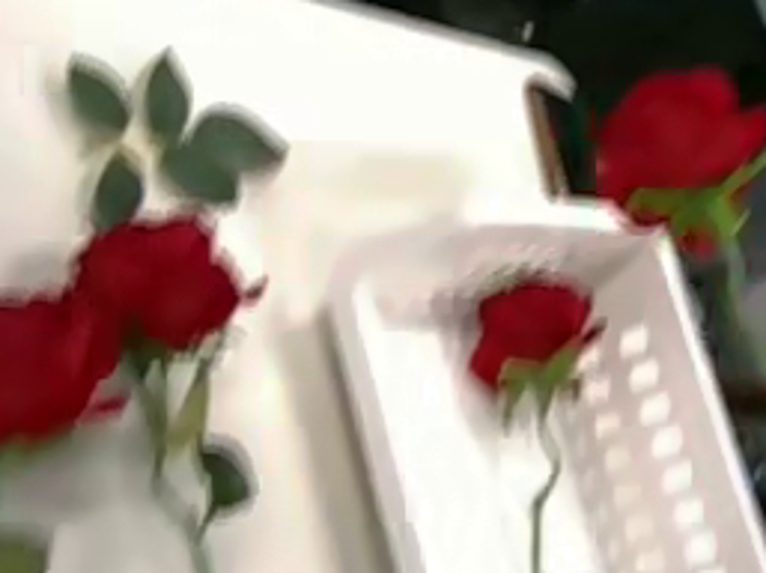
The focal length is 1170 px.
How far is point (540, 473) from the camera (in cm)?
79.9
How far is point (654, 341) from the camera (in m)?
0.84
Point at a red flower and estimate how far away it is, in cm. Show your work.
Location: (162, 282)
Edge pixels: (116, 227), (210, 336)
Apparent size = √((210 − 116)² + (336 − 227)²) = 144 px
True size ≈ 6.4 cm
Distance = focal length × true size ÷ apparent size = 1170 × 6.4 ÷ 144 = 52.0 cm
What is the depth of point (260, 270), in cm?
66.6
